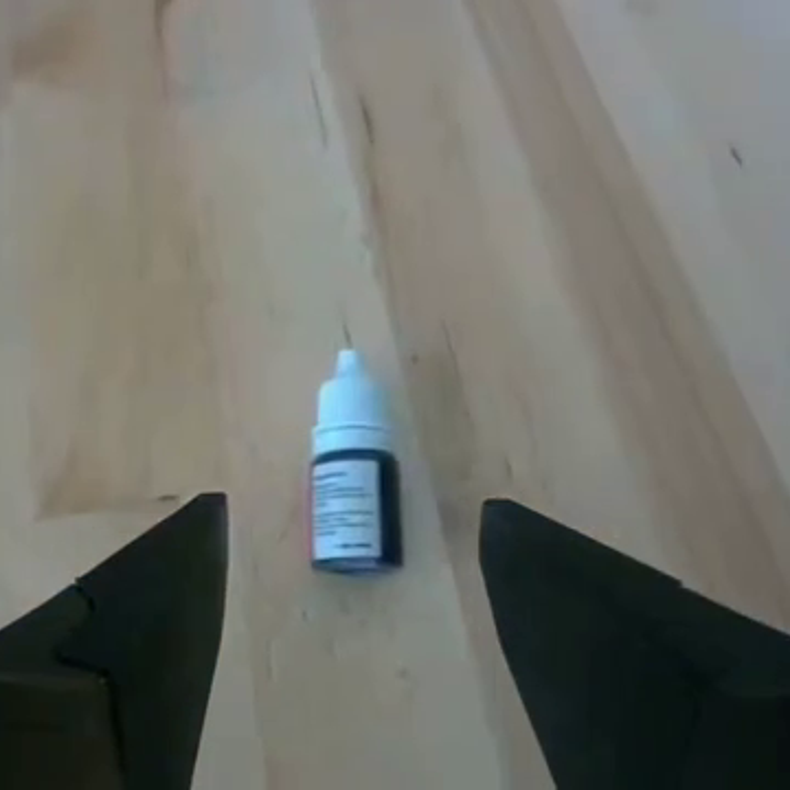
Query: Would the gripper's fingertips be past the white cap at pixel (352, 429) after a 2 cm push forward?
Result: no
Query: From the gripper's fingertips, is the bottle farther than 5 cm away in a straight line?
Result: no
